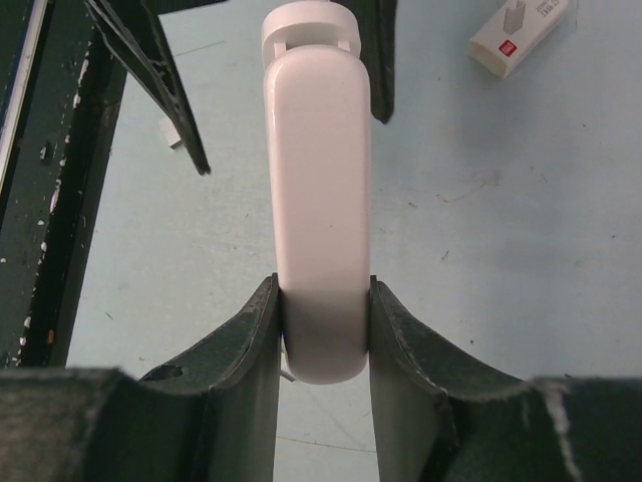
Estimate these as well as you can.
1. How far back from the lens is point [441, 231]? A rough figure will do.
Its depth is about 27cm.
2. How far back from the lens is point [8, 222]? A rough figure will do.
Its depth is about 32cm.
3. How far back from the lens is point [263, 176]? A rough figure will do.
Its depth is about 29cm.
